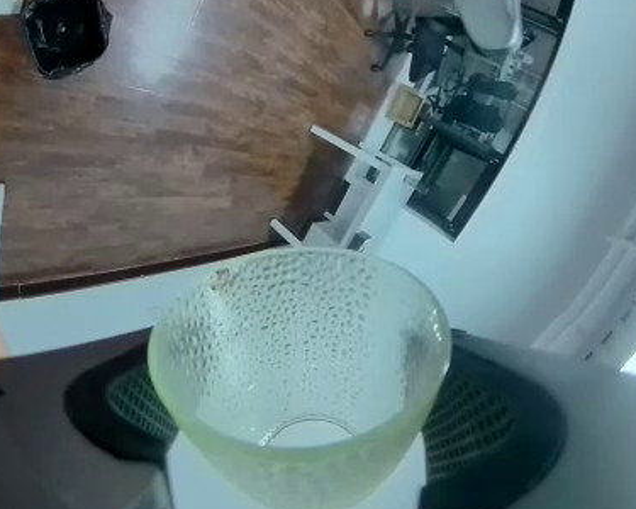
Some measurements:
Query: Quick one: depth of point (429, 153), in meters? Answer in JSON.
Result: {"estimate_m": 2.56}
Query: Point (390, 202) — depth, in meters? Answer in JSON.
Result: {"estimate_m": 1.84}
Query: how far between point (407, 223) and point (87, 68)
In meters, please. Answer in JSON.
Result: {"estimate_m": 2.49}
